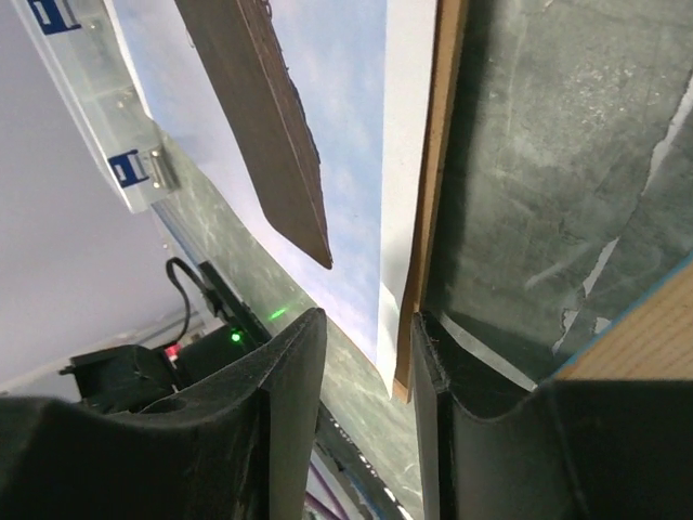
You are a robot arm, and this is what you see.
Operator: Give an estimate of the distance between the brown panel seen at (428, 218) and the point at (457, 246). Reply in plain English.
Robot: About 0.015 metres apart.
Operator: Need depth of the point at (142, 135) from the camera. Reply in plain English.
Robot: The point at (142, 135) sits about 0.403 metres away.
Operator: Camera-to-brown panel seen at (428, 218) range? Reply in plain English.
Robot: It's 0.121 metres away.
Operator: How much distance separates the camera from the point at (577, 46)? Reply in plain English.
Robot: It's about 0.076 metres away.
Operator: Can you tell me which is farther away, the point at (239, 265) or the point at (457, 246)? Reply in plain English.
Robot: The point at (239, 265) is further away.
